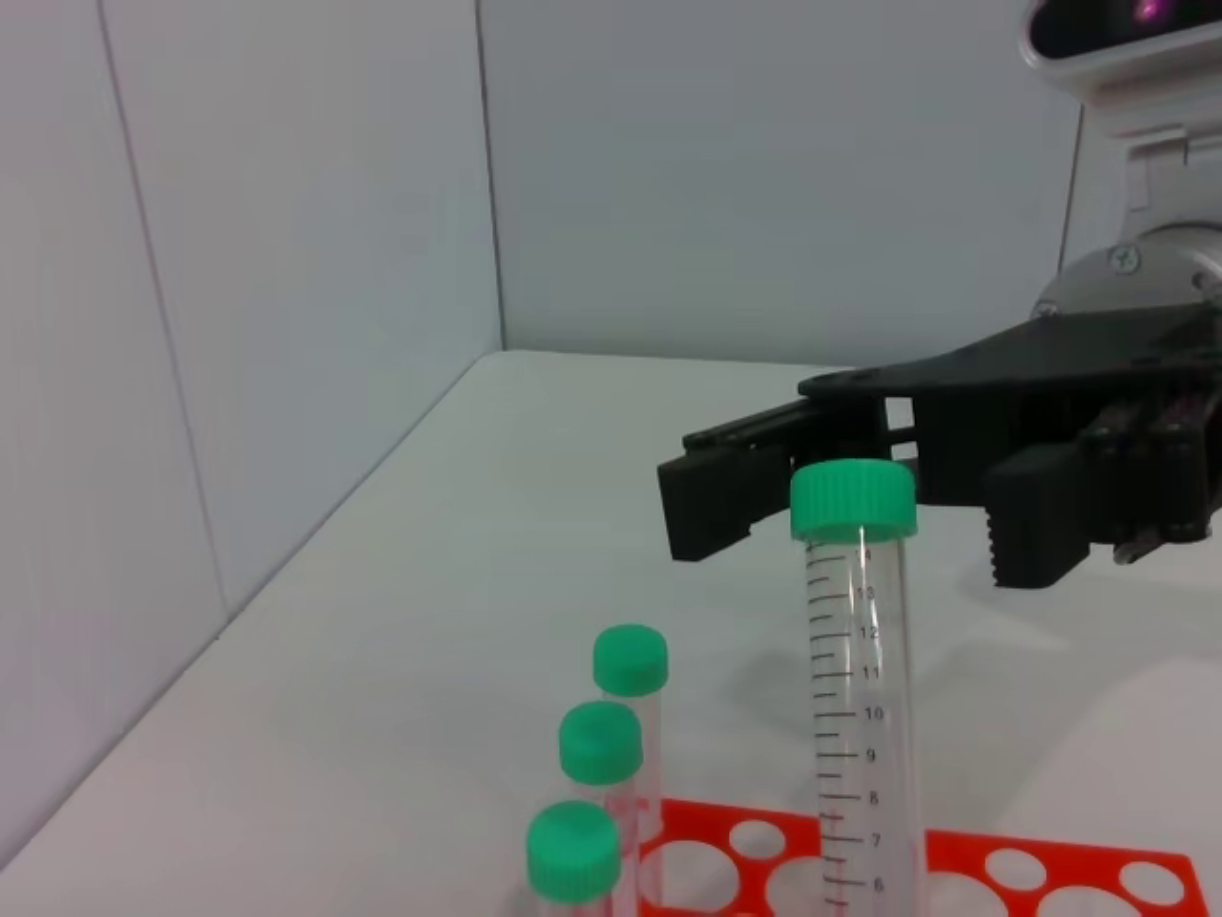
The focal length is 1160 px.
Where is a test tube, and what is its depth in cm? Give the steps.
Position in the image: (575, 835)
Endpoints: (527, 858), (619, 858)
Apparent span = 619 − 527 = 92 px
Actual span ≈ 2.0 cm
Depth = focal length × actual span / apparent span = 1160 × 2.0 / 92 = 25.2 cm
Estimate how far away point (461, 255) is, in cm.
76.0
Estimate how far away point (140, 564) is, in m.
0.467
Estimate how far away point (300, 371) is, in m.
0.575
